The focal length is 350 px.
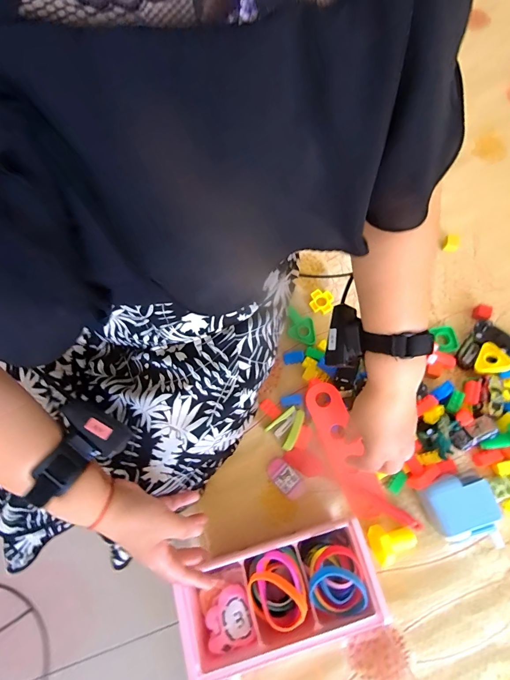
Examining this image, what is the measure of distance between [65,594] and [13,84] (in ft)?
3.82

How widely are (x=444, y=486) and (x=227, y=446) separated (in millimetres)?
288

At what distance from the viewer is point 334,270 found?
60.7 centimetres

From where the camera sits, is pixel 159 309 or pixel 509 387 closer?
pixel 159 309

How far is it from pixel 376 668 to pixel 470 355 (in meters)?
0.45

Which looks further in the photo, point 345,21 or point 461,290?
point 461,290

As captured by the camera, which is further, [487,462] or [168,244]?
[487,462]

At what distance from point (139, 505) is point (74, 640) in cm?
82.9

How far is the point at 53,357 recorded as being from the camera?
26.3cm

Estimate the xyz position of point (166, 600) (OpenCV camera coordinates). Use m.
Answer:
(-0.265, 0.784, 1.045)

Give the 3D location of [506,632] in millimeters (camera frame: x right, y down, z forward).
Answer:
(320, 372, 441)

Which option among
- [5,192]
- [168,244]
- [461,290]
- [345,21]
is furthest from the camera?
[461,290]

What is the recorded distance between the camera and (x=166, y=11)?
4.70 inches

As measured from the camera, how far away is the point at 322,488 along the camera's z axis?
502 millimetres

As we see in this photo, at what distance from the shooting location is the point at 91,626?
899 mm

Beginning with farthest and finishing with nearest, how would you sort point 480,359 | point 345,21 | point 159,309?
point 480,359
point 159,309
point 345,21

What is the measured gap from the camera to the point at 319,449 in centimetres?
51.3

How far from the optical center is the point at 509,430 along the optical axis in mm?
479

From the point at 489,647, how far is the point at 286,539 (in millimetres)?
289

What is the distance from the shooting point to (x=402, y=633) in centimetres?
43.9

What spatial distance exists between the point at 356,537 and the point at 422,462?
14.9 centimetres

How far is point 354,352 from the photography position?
0.38 metres

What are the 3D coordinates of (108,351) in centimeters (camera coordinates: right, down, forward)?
(-18.9, 1.5, 44.9)
